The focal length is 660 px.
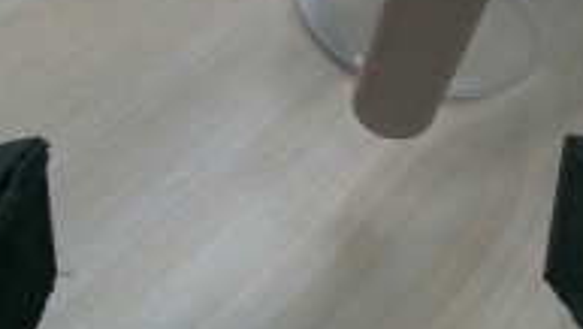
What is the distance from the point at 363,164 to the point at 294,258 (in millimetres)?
33

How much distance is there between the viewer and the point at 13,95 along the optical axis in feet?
0.534

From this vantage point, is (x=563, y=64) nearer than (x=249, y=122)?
No

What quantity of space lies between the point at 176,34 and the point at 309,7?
1.53 inches

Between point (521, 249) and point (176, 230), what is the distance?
81mm

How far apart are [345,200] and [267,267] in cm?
2.7

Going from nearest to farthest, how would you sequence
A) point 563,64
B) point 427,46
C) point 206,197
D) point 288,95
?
point 427,46, point 206,197, point 288,95, point 563,64

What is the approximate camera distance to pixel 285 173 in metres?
0.162

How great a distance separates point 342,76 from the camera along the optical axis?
7.27 inches

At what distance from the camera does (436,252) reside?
15.6 cm

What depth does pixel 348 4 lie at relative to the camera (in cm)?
16.9

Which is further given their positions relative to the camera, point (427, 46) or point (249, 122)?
point (249, 122)

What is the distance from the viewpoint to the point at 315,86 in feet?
0.593

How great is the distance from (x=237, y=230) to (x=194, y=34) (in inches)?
2.53

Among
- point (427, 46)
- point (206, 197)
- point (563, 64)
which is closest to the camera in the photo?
point (427, 46)

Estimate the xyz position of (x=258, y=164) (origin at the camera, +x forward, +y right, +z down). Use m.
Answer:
(0.163, -0.008, 0.000)

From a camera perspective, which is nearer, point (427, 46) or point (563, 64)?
point (427, 46)

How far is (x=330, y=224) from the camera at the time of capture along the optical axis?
0.512 ft

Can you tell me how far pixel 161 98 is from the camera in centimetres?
17.0

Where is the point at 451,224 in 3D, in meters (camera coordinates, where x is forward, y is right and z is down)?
(0.161, 0.038, 0.014)

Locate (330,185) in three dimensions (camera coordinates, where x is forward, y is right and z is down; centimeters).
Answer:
(16.2, 0.9, 0.5)

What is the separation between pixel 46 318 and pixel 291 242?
2.17 inches

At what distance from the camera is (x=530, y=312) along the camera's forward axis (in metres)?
0.151
